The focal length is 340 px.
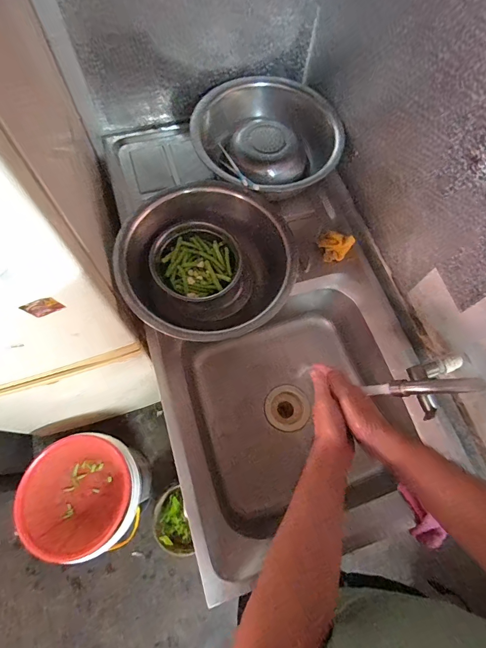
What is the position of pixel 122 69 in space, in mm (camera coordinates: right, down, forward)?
(-267, -564, 756)

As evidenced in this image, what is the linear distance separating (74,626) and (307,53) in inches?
73.30

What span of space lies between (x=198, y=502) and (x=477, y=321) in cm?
55.6

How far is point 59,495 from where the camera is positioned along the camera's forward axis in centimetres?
102.5

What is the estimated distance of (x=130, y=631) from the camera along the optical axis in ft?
3.808

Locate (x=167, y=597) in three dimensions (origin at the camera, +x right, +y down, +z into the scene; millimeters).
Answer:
(-266, 963, 1200)

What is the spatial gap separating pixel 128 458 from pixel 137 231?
695mm

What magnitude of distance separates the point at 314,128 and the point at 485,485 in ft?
2.601

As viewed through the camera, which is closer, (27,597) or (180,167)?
(180,167)

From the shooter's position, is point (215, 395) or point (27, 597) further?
point (27, 597)

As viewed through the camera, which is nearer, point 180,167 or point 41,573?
point 180,167

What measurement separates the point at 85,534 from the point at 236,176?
42.74 inches

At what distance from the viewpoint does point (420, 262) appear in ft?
2.154

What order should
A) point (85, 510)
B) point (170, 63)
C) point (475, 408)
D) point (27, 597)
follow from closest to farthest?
point (475, 408) → point (170, 63) → point (85, 510) → point (27, 597)

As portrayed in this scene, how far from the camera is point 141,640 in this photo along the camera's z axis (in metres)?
1.159

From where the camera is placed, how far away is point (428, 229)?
61.7 centimetres

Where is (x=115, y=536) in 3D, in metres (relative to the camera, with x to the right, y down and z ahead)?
(-0.350, 0.582, 0.935)

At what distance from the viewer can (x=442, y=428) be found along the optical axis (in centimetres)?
64.6

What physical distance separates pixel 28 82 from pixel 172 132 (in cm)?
33.6

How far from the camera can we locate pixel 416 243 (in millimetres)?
659

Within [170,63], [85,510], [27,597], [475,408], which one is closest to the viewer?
[475,408]

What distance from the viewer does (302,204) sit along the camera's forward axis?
0.834 metres

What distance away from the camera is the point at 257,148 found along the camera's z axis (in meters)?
0.797
